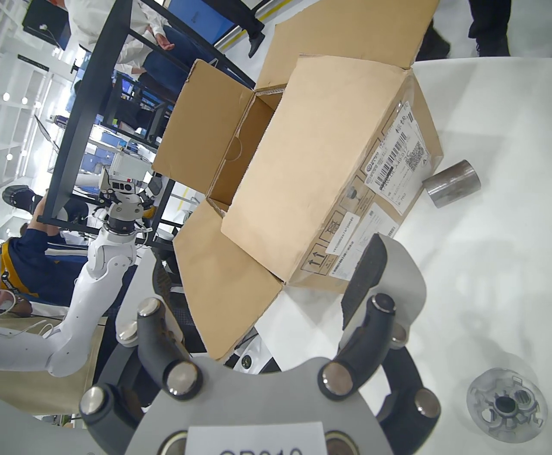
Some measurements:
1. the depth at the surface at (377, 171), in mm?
Its depth is about 208 mm.
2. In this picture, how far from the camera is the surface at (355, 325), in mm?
It's roughly 73 mm from the lens.
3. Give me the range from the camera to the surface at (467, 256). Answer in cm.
The camera is 23.0 cm from the surface at (467, 256).
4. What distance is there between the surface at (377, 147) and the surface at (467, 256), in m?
0.171 m
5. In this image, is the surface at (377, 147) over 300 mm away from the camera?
No
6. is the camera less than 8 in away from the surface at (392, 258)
Yes
